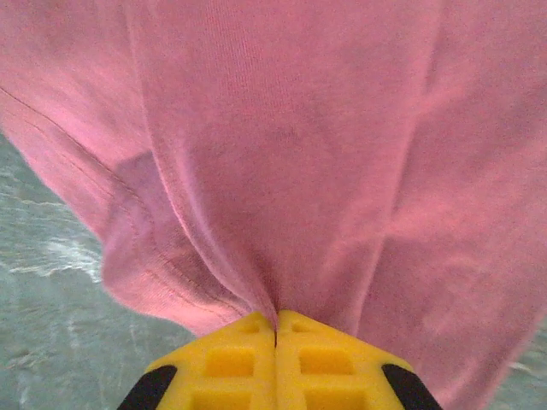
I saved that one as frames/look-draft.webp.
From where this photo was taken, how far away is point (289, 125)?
10.1 centimeters or so.

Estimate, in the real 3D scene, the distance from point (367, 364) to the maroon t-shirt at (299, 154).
Roughly 6.1 centimeters in a straight line.

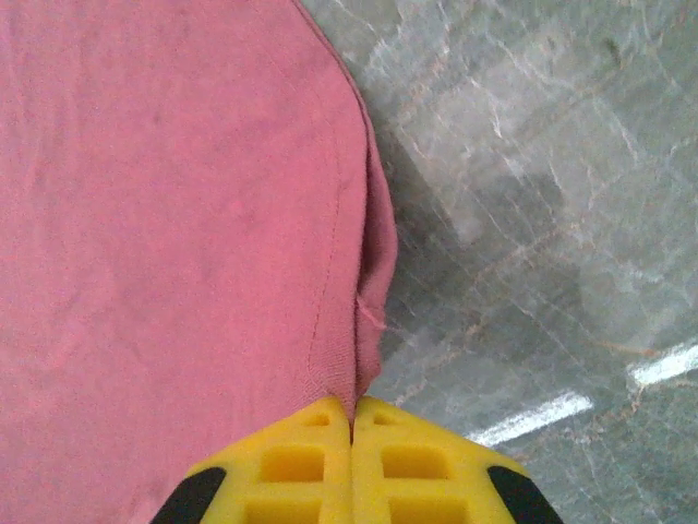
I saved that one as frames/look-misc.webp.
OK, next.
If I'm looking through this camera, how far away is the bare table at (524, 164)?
It's roughly 15.0 centimeters from the lens.

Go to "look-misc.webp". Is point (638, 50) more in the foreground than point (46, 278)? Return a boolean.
True

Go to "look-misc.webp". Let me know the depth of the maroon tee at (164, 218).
Approximately 20.3 centimeters.

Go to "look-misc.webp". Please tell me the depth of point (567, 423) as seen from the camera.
15.3 centimeters or so.

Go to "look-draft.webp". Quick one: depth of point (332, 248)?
About 10.3 centimeters.

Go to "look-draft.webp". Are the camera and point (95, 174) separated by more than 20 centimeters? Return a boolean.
False

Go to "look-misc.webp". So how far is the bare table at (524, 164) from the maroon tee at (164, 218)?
About 16.1 centimeters, straight-line.

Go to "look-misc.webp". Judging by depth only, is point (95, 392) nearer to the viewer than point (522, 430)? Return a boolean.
False

